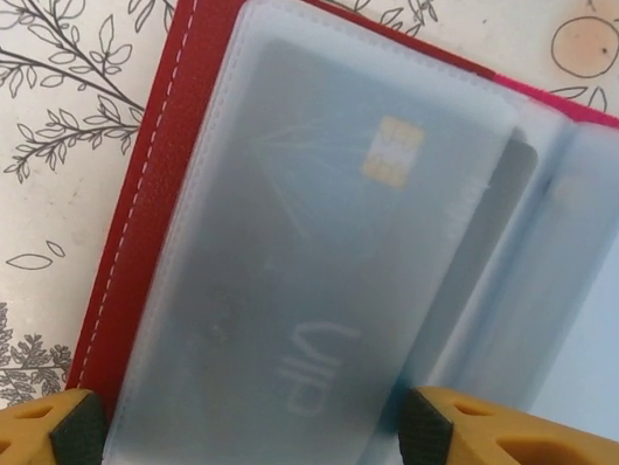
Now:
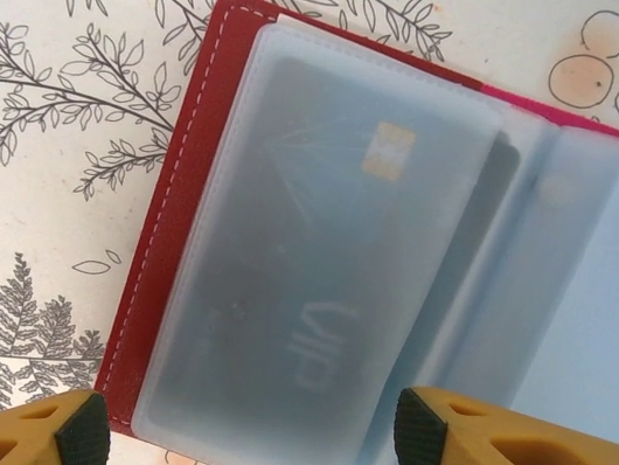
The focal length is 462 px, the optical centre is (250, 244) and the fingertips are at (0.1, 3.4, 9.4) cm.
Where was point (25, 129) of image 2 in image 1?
out of view
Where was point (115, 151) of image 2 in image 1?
[53, 123]
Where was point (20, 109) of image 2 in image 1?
out of view
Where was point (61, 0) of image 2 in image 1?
out of view
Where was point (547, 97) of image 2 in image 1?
[550, 66]
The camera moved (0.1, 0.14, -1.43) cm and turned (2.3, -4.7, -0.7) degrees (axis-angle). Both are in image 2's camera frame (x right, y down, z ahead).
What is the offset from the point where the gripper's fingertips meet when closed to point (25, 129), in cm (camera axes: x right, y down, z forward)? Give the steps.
Match in image 1: out of view, so can't triangulate
Depth by eye ≈ 10.9 cm
Right of the camera = (x − centre x) × depth ÷ focal length = (25 − 250) × 10.9 ÷ 462 = -5.3 cm
Down from the camera = (y − centre y) × depth ÷ focal length = (129 − 244) × 10.9 ÷ 462 = -2.7 cm
Offset = (right, down, depth) − fingertips = (-5.3, -2.7, 10.9) − (0.1, 3.4, 9.4) = (-5.4, -6.1, 1.5) cm
Between the fingers? no
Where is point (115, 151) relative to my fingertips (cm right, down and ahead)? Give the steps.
Match in image 1: (53, 123)
Lens distortion: small
Corrected for the turn = (53, 123) rotated by (-2.3, 4.7, 0.7) degrees = (99, 144)
Disparity in x = 99 − 115 = -16 px
Pixels from centre = 99 − 250 = -151 px
Depth = (focal length × move right − pixels from centre × move ahead) ÷ disparity = (462 × 0.1 − (-151) × (-1.43)) ÷ (-16) = (46.2 − 215.93) ÷ (-16) = -169.73 ÷ (-16) = 10.6 cm
Right of the camera = (x − centre x) × depth ÷ focal length = (115 − 250) × 10.6 ÷ 462 = -3.1 cm
Down from the camera = (y − centre y) × depth ÷ focal length = (151 − 244) × 10.6 ÷ 462 = -2.1 cm
Offset = (right, down, depth) − fingertips = (-3.1, -2.1, 10.6) − (0.1, 3.4, 9.4) = (-3.2, -5.5, 1.2) cm
Between the fingers? no
